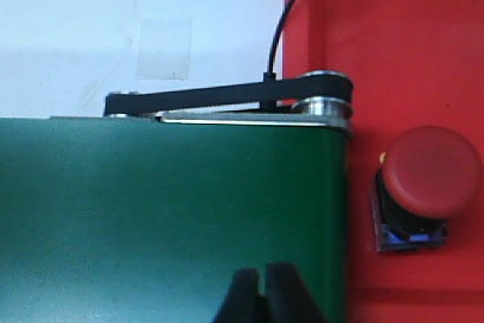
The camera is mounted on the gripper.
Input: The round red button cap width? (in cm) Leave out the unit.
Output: 3.7
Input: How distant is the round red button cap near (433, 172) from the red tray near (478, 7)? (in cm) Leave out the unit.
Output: 15.3
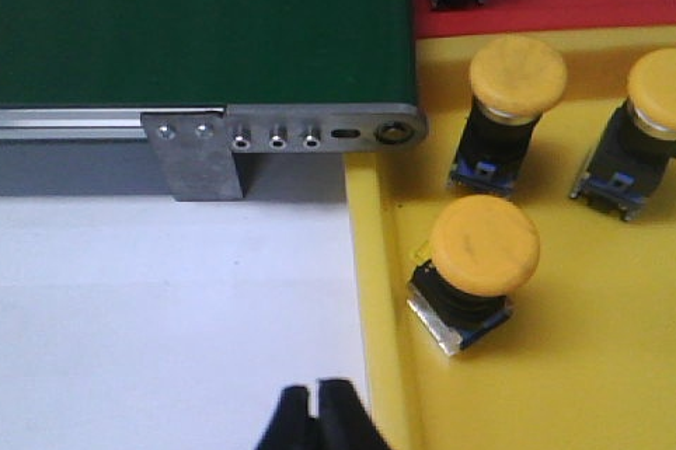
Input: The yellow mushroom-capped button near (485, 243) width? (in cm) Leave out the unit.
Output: 3.7
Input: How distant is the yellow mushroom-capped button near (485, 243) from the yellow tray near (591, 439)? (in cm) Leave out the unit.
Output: 10.5
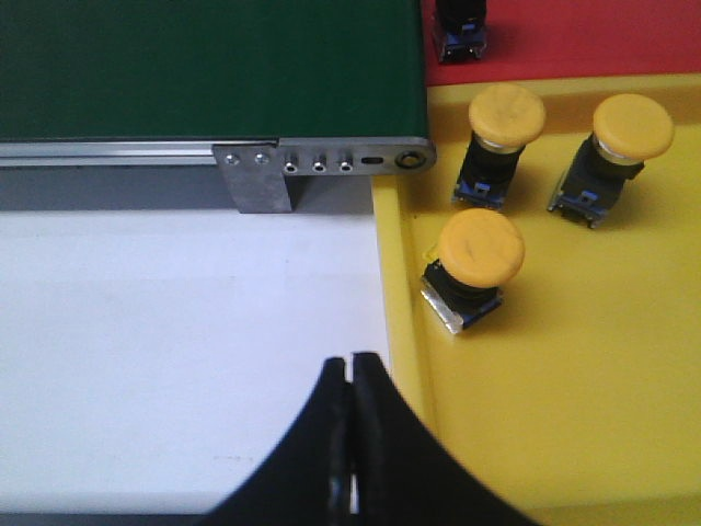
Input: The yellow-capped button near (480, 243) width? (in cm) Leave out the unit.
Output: 3.7
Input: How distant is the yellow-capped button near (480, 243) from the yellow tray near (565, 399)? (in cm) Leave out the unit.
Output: 10.6
